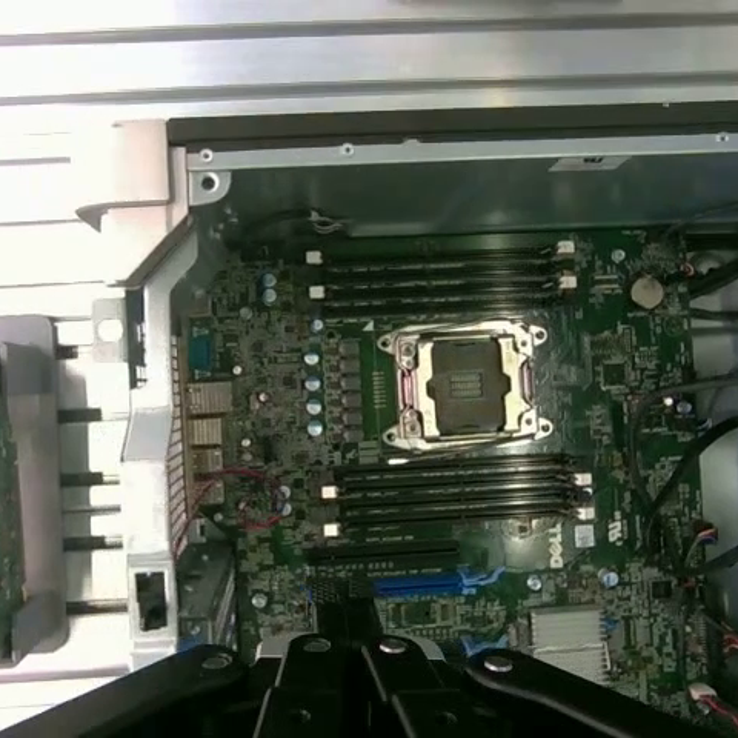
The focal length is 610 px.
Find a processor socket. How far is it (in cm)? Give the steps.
Pixel: (463, 375)
Edge pixels: (399, 389), (533, 382)
Size in pixels = sqrt((533 - 399)^2 + (389 - 382)^2) = 134 px
Physical size: about 8.0 cm
Depth = focal length * physical size / size in pixels = 610 * 8.0 / 134 = 36.4 cm
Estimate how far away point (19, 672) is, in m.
0.371
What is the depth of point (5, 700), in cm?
37.0
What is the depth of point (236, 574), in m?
0.356
